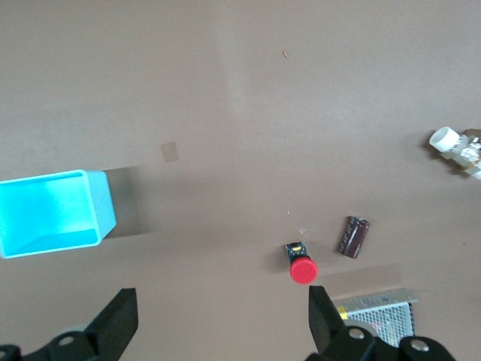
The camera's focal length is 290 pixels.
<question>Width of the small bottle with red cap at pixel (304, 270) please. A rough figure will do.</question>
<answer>0.03 m</answer>
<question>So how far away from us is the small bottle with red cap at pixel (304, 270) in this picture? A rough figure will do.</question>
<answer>0.41 m</answer>
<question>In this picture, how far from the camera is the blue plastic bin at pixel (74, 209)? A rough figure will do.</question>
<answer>0.47 m</answer>
